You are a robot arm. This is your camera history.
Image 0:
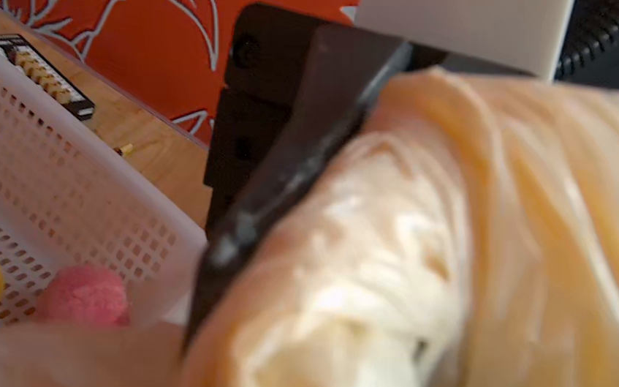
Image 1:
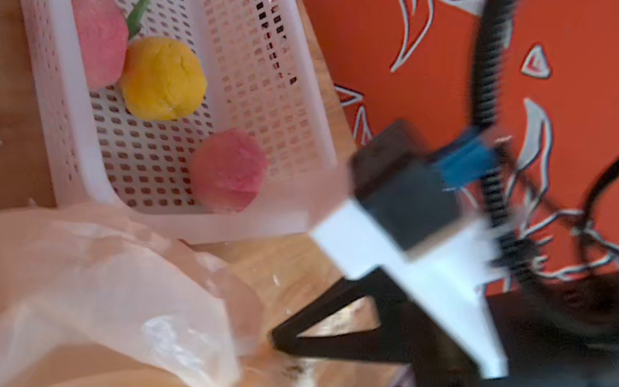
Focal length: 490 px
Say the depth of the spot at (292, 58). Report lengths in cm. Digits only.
49

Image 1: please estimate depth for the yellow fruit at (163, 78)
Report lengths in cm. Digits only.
38

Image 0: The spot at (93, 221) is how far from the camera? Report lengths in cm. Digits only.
39

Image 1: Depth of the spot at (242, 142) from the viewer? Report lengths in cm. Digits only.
42

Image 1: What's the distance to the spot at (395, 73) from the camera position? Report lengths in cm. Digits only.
81

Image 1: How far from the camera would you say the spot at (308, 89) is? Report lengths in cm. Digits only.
48

